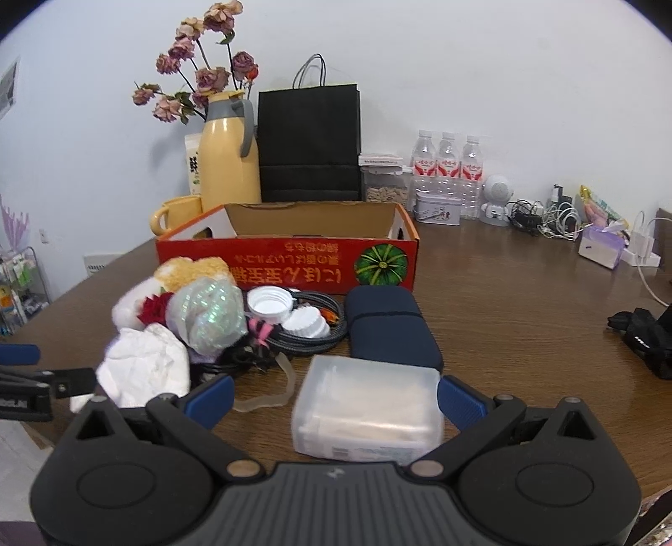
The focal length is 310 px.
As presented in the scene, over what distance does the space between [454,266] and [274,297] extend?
29.9cm

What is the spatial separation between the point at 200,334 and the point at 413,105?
0.773m

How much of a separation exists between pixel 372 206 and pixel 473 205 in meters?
0.375

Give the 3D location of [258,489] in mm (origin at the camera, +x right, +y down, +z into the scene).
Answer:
(-14, 34, 49)

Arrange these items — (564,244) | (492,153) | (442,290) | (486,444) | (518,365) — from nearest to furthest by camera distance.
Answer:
(486,444) < (518,365) < (442,290) < (564,244) < (492,153)

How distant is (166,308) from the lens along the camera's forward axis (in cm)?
24.4

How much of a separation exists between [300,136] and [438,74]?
1.338 ft

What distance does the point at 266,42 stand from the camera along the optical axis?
633 mm

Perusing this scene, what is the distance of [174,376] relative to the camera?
20.2 cm

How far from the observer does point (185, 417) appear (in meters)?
0.073

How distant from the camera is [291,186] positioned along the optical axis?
0.728 m

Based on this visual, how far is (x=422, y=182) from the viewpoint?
730 mm

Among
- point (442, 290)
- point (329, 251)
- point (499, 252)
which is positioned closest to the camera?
point (329, 251)

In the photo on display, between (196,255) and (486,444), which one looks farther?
(196,255)

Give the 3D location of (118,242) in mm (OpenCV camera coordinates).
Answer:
(-878, -243, 1013)

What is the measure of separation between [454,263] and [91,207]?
1.341 meters

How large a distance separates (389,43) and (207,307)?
2.688 ft

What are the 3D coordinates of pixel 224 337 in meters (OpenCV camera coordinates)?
(-0.085, 0.026, 0.226)

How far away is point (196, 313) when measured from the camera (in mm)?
218

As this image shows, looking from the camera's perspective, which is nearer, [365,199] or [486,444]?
[486,444]

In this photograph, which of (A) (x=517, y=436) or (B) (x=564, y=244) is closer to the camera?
(A) (x=517, y=436)

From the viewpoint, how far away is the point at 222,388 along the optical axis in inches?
4.56

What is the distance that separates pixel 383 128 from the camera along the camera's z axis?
72.5 centimetres
